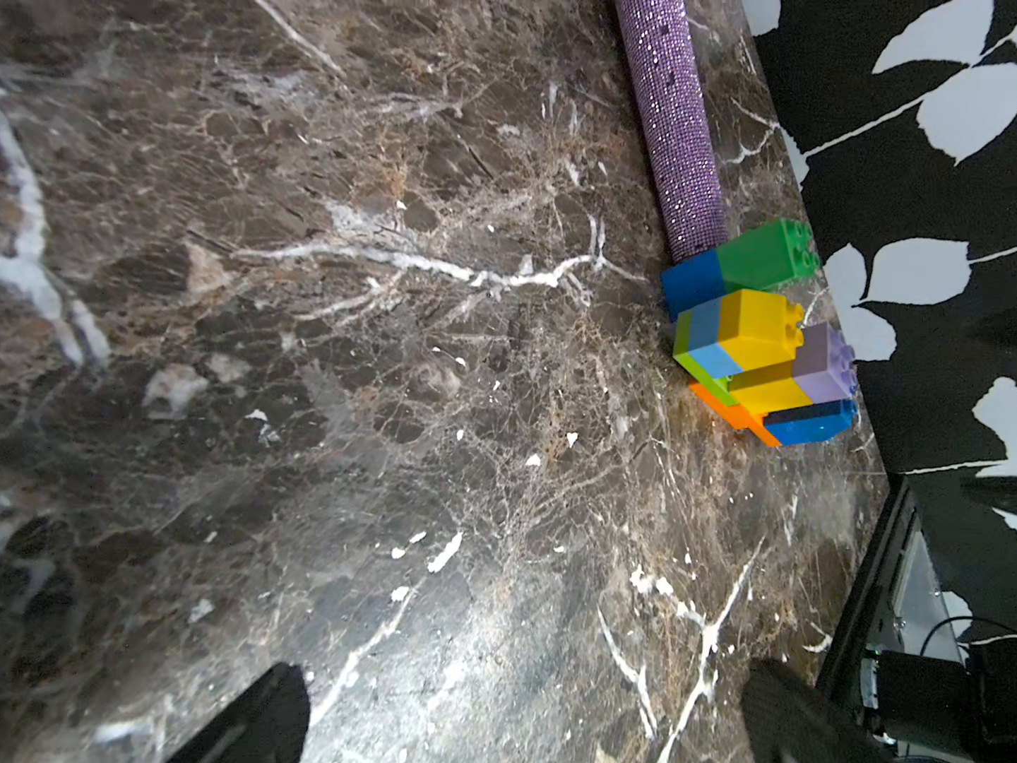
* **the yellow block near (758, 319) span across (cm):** 4.5
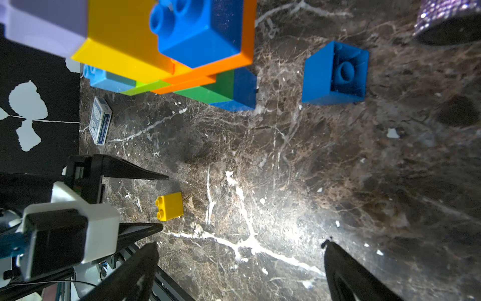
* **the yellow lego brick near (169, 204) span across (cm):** 3.2
